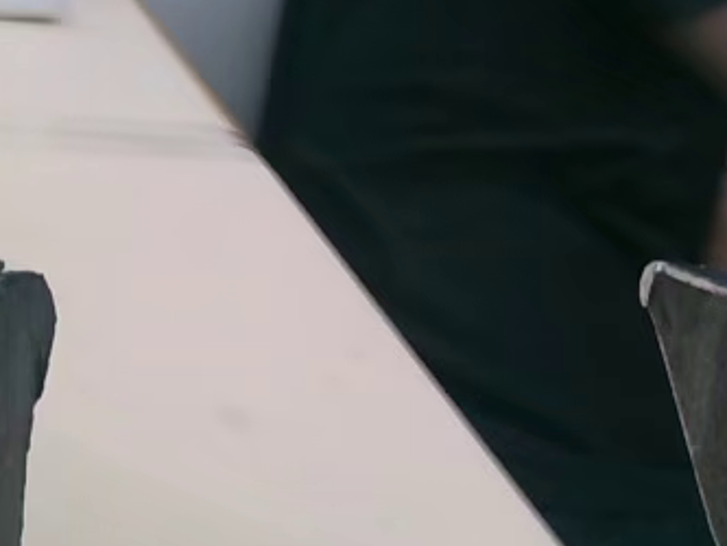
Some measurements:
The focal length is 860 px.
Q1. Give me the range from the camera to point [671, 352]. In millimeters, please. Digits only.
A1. 101

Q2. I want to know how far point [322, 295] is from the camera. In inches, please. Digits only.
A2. 12.7

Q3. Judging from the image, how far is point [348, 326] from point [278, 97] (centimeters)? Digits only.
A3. 52.6

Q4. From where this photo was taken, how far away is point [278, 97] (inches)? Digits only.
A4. 31.2

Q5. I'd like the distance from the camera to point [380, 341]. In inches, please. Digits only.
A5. 11.9

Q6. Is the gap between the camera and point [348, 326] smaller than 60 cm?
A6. yes

